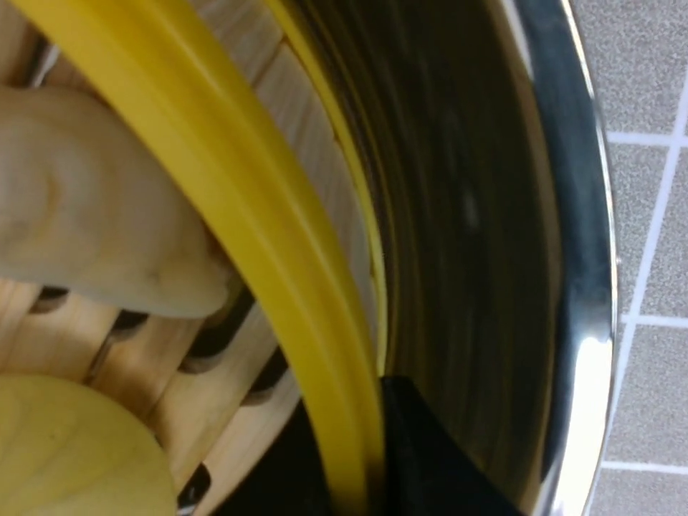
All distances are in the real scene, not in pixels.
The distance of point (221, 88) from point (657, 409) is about 16 cm.
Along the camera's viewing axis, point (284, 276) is 7 cm out.
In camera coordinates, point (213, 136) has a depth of 6 cm.
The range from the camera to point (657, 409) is 18 cm.
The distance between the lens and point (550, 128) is 13 cm.
